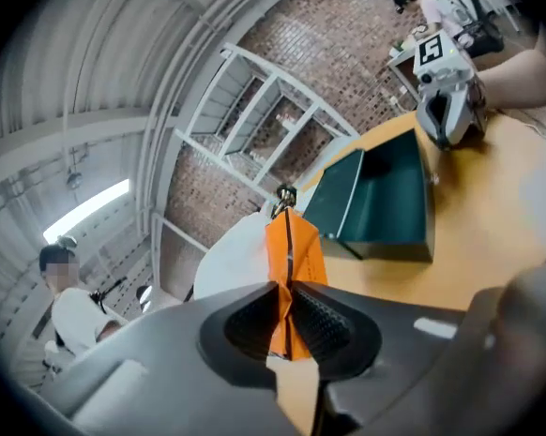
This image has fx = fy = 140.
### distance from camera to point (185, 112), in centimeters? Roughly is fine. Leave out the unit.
159

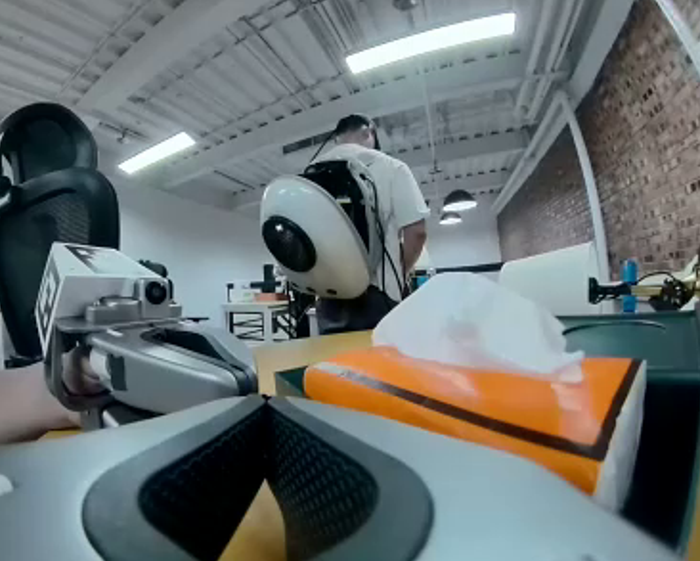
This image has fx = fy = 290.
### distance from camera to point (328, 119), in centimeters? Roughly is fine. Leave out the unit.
294

